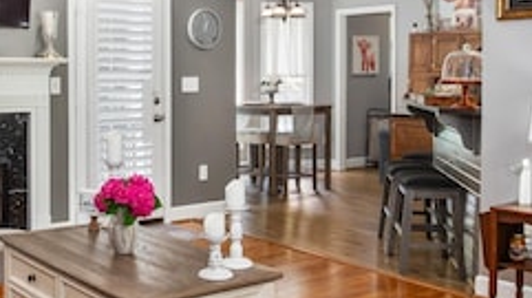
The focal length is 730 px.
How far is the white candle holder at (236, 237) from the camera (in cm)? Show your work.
Endpoints: (228, 213), (241, 270)
True size ≈ 22.5 cm
Size in the image = √((241 - 228)² + (270 - 213)²) = 58 px
Distance from the camera = focal length × true size / size in the image = 730 × 22.5 / 58 = 283.2 cm
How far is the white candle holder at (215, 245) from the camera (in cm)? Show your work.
Endpoints: (215, 211), (215, 281)
True size ≈ 26.0 cm
Size in the image = 281 - 211 = 70 px
Distance from the camera = focal length × true size / size in the image = 730 × 26.0 / 70 = 271.1 cm
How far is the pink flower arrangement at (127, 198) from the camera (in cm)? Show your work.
Endpoints: (92, 201), (162, 201)
True size ≈ 28.2 cm
Size in the image = 162 - 92 = 70 px
Distance from the camera = focal length × true size / size in the image = 730 × 28.2 / 70 = 294.1 cm
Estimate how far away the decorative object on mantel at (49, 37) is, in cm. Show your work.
Endpoints: (48, 9), (50, 58)
True size ≈ 34.8 cm
Size in the image = √((50 - 48)² + (58 - 9)²) = 49 px
Distance from the camera = focal length × true size / size in the image = 730 × 34.8 / 49 = 518.4 cm
